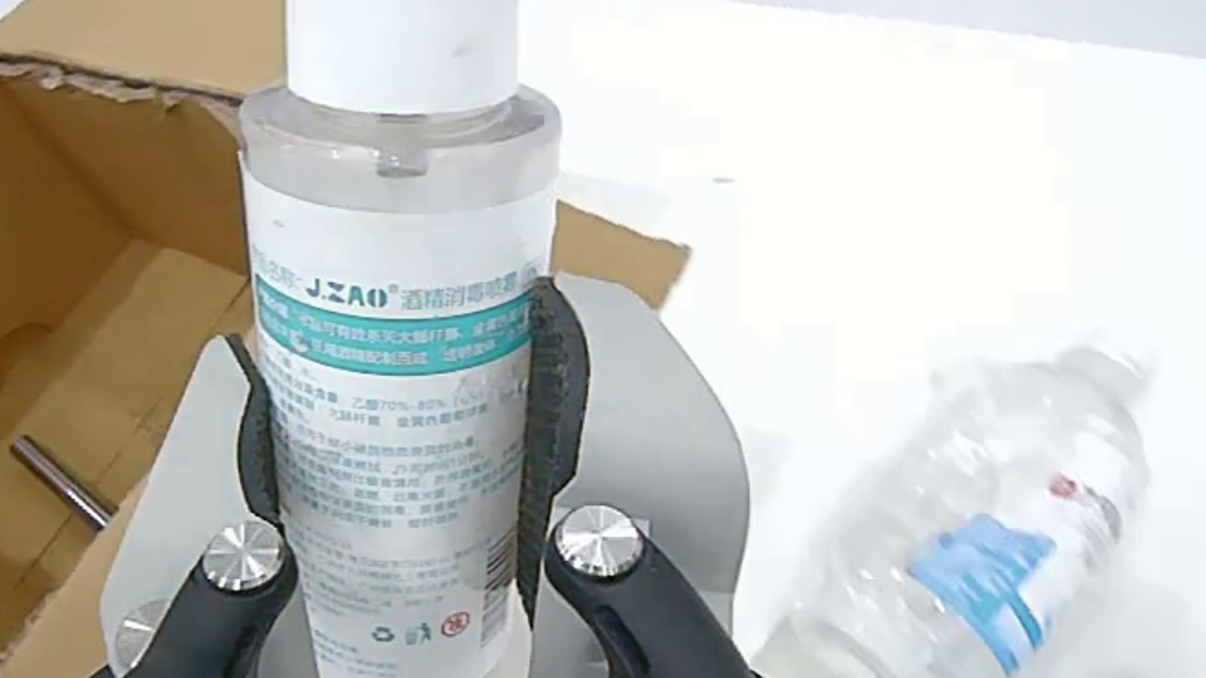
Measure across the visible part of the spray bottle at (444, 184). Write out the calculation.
Physical span ≈ 3.6 cm
Edges: (244, 184), (554, 184)
Span in pixels = 554 - 244 = 310 px
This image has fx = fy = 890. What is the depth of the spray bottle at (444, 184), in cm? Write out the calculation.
Distance = focal length * physical span / span in pixels = 890 * 3.6 / 310 = 10.3 cm
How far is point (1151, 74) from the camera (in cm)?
44.4
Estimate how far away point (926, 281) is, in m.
0.417
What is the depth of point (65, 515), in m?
0.484
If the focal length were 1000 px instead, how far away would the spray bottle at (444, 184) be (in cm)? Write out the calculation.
Distance = focal length * physical span / span in pixels = 1000 * 3.6 / 310 = 11.6 cm
